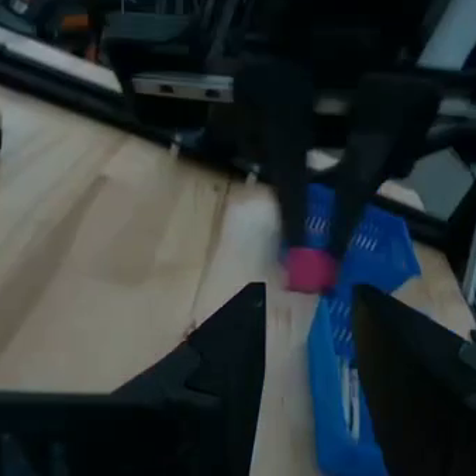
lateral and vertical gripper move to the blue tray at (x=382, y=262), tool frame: right: 0.11 m; down: 0.14 m
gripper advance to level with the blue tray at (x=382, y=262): 0.34 m
